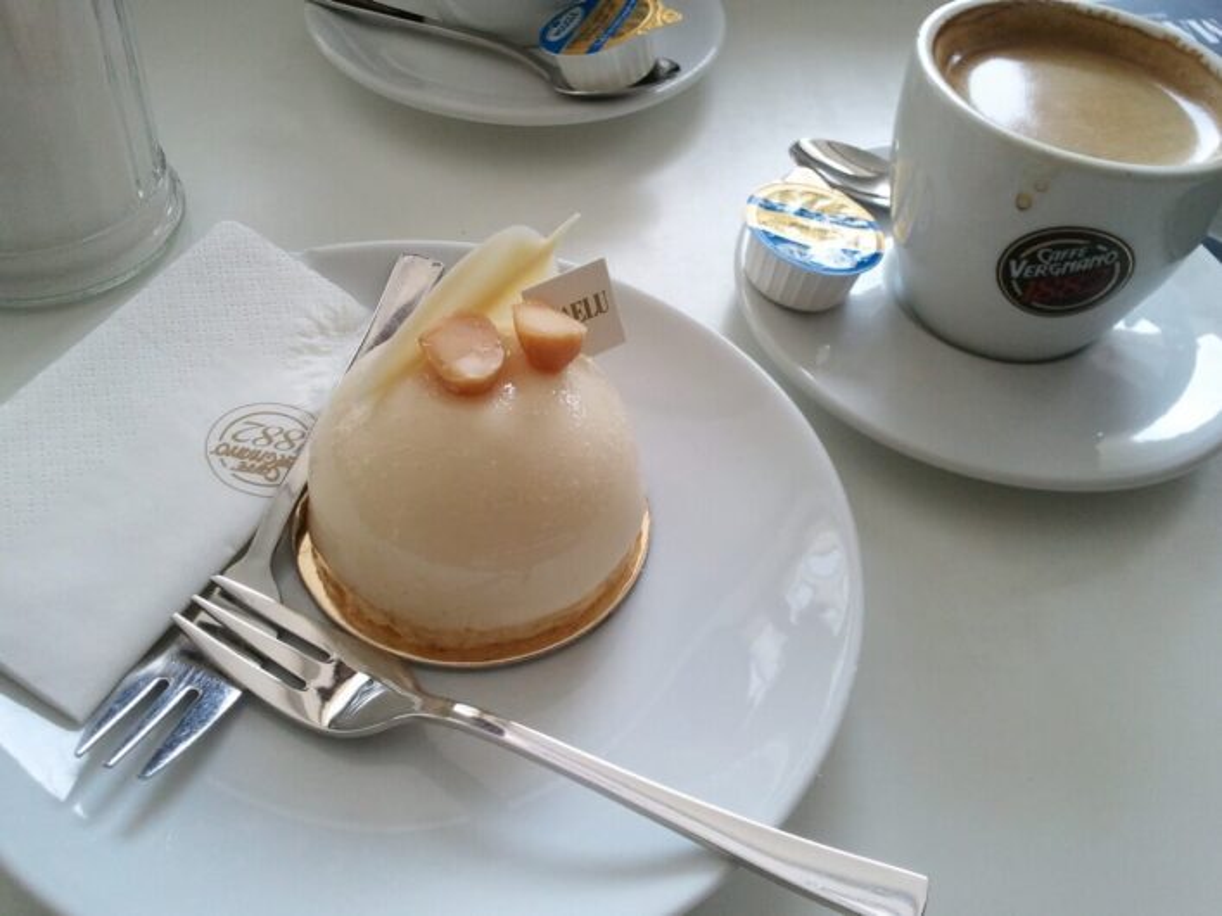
### longest dimension the fork handle @ <712, 823>
[inches] Roughly is fine.
4

### The white dome cake width? [inches] Roughly is fine.
3

### Compute the depth of the gold cake board in camera coordinates. [inches] Roughly is fine.
13

### which is deeper the fork handle @ <712, 823> or the silver fork @ <253, 566>
silver fork

